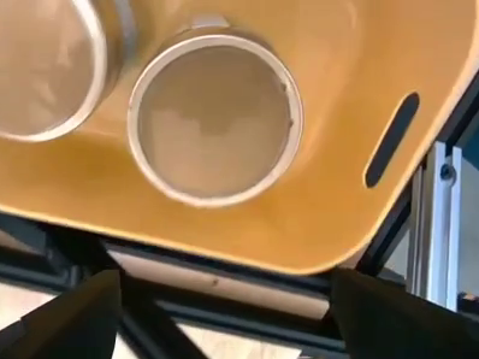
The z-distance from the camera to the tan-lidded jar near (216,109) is 14 cm.
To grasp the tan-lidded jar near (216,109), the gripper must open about 6 cm.
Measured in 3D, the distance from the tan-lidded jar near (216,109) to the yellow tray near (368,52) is 12 cm.
